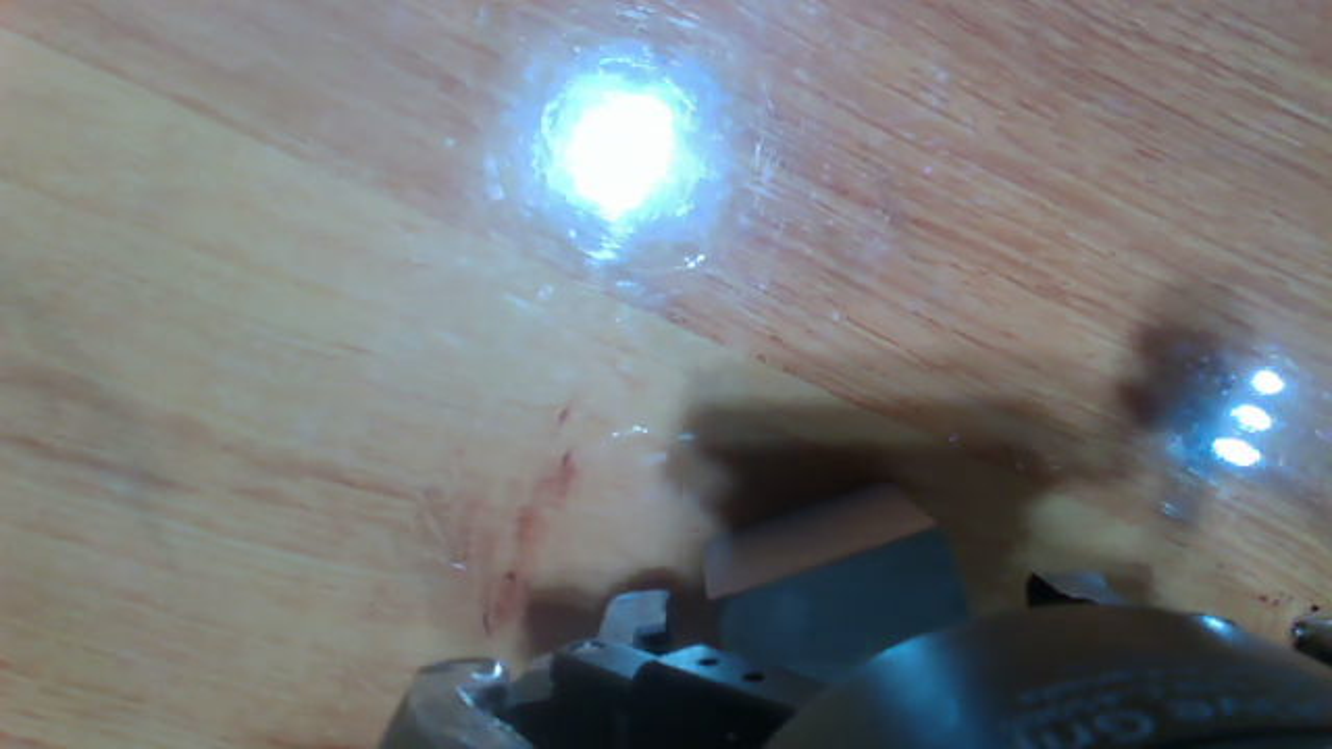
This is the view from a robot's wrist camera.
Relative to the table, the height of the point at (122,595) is 0.0 cm.
